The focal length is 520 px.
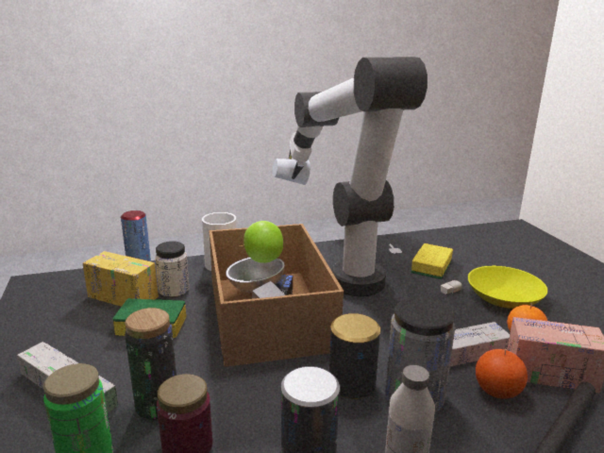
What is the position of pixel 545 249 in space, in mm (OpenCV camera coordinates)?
(612, 58, 1302)

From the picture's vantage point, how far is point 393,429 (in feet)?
2.059

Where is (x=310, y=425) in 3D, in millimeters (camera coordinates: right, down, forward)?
(10, 242, 632)

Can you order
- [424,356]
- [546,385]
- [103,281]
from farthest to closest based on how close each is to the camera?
[103,281] > [546,385] > [424,356]

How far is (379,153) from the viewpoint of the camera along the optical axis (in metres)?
0.939

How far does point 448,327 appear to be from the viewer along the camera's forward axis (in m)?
0.710

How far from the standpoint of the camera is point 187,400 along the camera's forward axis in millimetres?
637

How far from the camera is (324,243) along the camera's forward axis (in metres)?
1.316

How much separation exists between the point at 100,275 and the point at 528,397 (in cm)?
79.4

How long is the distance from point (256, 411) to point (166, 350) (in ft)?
0.539

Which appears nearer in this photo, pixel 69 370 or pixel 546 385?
pixel 69 370

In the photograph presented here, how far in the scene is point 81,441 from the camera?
62.1 centimetres

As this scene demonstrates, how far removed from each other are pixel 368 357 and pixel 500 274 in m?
0.502

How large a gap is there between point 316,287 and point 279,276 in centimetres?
8.3

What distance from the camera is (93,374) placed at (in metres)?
0.629

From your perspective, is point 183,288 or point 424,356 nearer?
point 424,356

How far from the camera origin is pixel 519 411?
0.769 metres

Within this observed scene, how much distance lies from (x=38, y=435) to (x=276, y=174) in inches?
37.31

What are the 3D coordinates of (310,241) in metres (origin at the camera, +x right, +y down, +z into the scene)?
(0.016, 0.029, 1.042)

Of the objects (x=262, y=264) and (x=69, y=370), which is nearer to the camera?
(x=69, y=370)

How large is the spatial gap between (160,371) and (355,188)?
49.7cm

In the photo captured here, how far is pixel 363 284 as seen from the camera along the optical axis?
105.8 cm

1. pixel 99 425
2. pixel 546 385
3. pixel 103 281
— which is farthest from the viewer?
pixel 103 281
